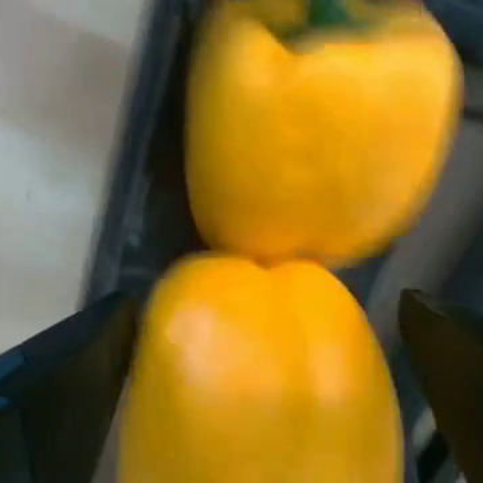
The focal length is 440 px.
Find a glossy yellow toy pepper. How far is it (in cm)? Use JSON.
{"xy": [324, 109], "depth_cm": 10.0}
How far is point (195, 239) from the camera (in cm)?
18.9
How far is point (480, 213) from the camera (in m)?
0.205
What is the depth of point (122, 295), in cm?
10.1
